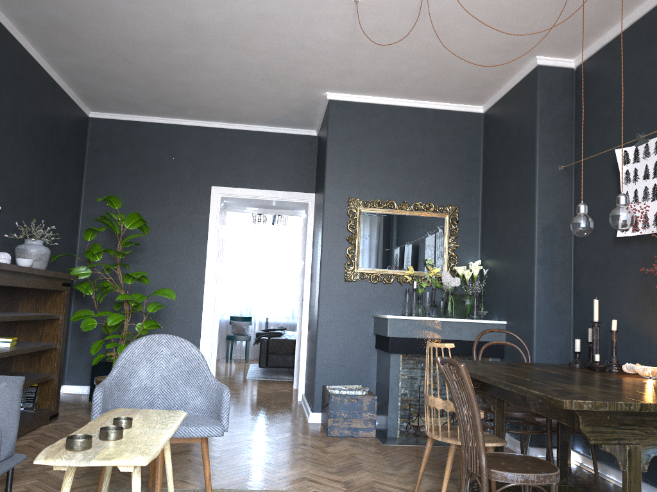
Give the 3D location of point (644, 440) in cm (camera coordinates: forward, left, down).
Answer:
(211, -117, 69)

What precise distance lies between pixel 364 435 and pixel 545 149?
262 centimetres

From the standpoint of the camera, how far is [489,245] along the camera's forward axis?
5.12 m

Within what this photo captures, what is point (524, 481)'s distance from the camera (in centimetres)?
217

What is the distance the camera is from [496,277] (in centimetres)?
491

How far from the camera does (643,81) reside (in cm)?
356

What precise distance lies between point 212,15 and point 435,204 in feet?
8.40

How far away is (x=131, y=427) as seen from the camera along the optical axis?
1976mm

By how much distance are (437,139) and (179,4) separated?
8.62ft

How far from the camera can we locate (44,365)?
4.58m

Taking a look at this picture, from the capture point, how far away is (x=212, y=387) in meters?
2.96

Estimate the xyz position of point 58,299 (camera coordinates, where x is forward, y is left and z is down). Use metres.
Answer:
(4.64, 2.20, 0.36)

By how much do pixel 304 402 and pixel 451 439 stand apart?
120 inches

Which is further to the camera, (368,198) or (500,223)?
(368,198)

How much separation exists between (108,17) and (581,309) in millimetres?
4006

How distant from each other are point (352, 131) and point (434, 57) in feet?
3.65

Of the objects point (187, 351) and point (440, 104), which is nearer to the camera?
point (187, 351)

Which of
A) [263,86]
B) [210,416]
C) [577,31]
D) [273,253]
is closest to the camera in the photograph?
[210,416]

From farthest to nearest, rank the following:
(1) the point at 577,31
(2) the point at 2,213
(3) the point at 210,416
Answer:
(2) the point at 2,213 → (1) the point at 577,31 → (3) the point at 210,416

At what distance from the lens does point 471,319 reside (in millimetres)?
4866

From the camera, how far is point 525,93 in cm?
458

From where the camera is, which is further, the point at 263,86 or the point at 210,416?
the point at 263,86

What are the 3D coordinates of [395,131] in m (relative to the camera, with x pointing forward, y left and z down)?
(5.35, -0.63, -1.17)
